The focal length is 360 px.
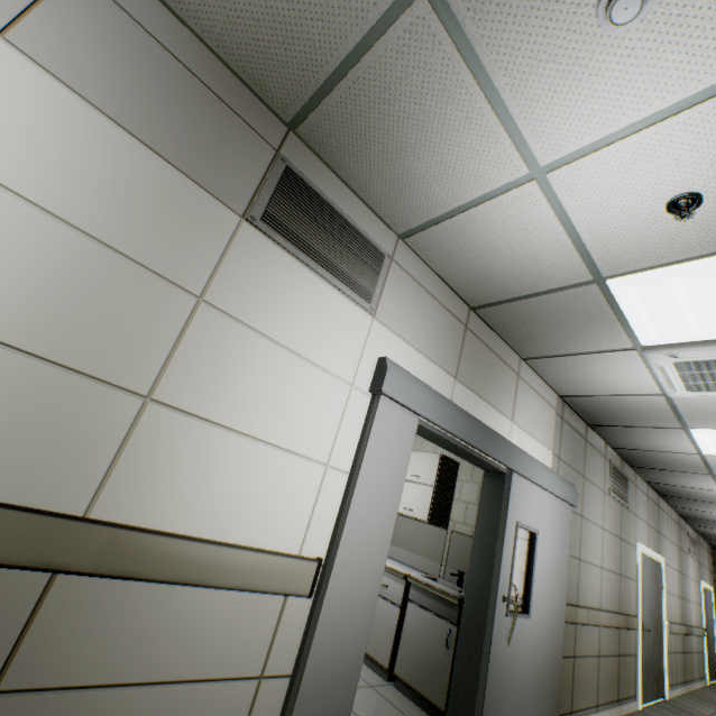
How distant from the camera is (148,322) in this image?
1.53 m

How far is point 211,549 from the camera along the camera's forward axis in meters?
1.55

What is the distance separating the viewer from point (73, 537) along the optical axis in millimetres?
1262

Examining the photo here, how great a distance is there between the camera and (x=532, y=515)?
343 centimetres

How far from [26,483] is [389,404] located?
5.67 ft

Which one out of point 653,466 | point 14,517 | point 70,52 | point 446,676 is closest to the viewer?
point 14,517

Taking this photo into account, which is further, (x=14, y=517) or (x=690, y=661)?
(x=690, y=661)

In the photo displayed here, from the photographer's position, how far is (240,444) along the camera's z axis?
174 cm

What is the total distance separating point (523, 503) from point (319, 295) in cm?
275

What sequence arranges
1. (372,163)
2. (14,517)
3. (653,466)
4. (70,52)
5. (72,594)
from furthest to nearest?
(653,466) > (372,163) > (70,52) > (72,594) > (14,517)

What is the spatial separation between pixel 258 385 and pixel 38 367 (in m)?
0.84

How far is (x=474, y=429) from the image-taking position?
2.83m

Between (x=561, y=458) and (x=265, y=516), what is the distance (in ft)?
12.4

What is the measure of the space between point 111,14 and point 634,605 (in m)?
8.43

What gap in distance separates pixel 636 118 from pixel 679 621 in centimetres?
1010

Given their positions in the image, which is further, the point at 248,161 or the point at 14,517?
the point at 248,161

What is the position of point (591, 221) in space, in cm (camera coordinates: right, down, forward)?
(135, -79, 207)

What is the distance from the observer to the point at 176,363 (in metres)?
1.58

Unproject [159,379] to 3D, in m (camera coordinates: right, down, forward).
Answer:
(-0.85, 0.09, 1.53)

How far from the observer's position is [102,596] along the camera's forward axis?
4.40ft

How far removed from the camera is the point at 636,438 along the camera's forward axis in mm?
4799

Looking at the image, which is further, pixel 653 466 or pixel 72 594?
pixel 653 466

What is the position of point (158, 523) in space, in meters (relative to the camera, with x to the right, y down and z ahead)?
(-0.82, 0.68, 1.48)
